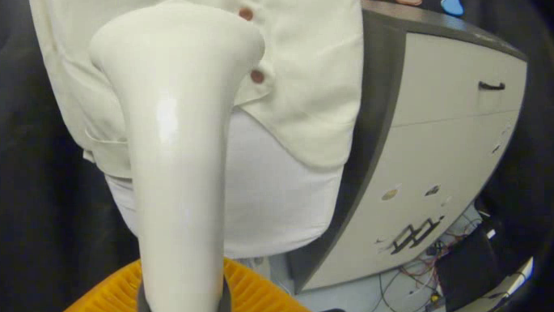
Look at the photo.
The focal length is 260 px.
In this image, the depth of point (412, 132) is roughly 0.348 m.
The estimated depth of the cream garment steamer near (175, 177) from the camera is 0.086 m.
The estimated depth of the white undershirt near (278, 193) from the camera is 0.351 m.
Taking depth into account, the cream garment steamer near (175, 177) and the white undershirt near (278, 193) are 0.272 m apart.
Along the viewing axis, point (74, 160) lies beyond point (113, 281) by 0.313 m.
Point (395, 222) has a depth from the camera of 0.560 m.
Given point (64, 6) and point (0, 77), the farther one from the lens is point (0, 77).
Along the camera's viewing axis, point (385, 209) is 0.496 m out.
